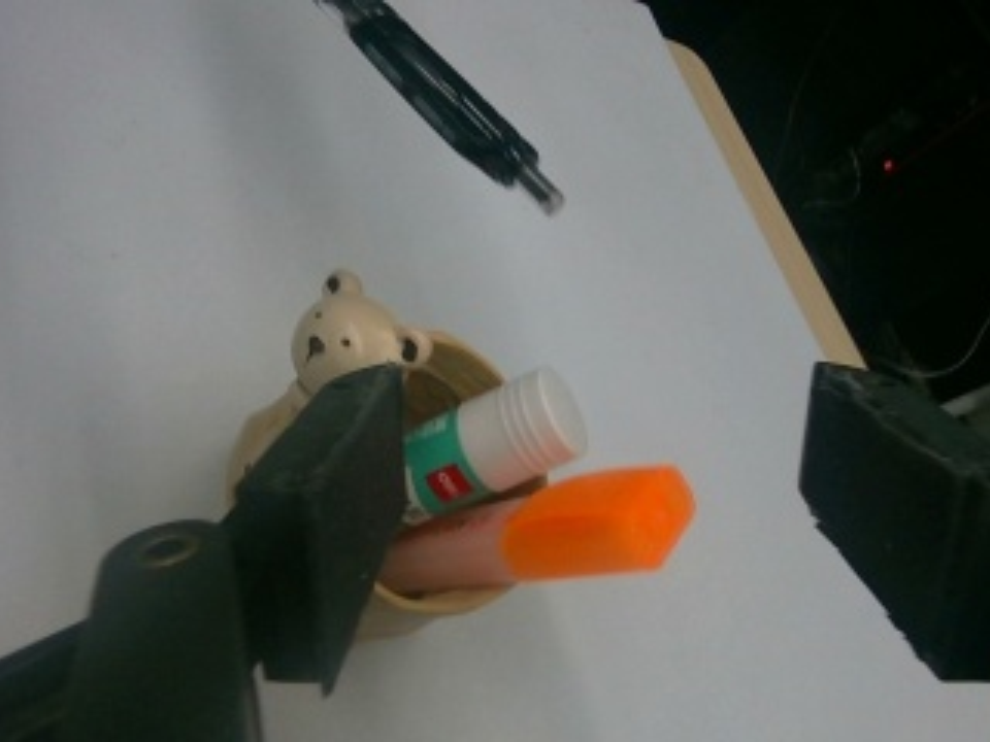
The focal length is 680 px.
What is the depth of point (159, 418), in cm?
21.4
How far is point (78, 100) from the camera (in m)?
0.250
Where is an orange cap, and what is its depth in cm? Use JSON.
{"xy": [601, 520], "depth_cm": 14.1}
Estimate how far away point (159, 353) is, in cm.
22.3
